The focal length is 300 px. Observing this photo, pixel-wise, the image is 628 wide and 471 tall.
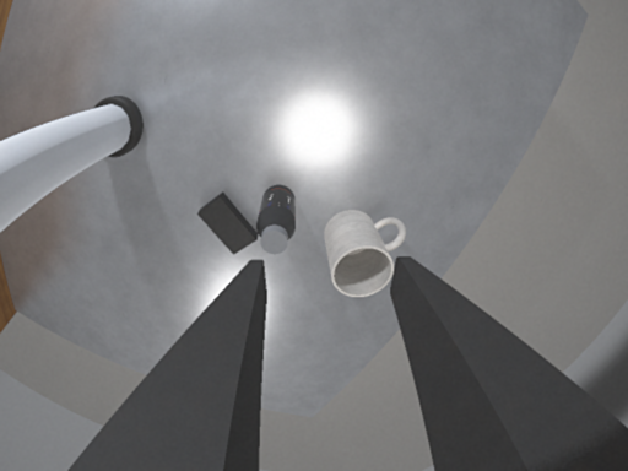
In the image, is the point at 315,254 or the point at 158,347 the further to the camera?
the point at 158,347

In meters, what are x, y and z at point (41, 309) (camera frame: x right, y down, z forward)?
(-0.700, 0.190, 0.522)

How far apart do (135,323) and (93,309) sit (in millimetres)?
109

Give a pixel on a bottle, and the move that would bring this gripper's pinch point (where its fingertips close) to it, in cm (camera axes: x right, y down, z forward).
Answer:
(276, 218), offset (-4.8, -3.2, 24.0)

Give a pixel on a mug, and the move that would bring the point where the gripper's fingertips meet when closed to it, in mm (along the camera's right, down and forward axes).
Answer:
(364, 263), offset (72, 29, 354)

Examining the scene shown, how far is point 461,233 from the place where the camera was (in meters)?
0.48

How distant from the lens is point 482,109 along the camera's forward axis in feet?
1.22

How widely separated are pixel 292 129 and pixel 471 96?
268mm

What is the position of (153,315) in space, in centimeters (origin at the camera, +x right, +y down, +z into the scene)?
(-32.6, 16.4, 53.3)

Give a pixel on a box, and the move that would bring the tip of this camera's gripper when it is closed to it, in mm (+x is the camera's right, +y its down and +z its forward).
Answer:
[228, 223], offset (-129, -30, 325)

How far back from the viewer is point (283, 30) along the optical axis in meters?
0.31

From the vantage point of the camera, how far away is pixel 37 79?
28.7cm

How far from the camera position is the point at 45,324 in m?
0.55

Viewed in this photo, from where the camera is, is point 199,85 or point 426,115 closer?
point 199,85

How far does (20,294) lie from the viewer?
0.50m

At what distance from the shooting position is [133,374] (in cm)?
214.6

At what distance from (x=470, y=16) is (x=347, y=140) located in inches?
10.53

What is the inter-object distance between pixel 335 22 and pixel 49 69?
1.456 ft

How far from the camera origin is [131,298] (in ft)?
1.67

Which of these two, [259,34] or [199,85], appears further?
[199,85]
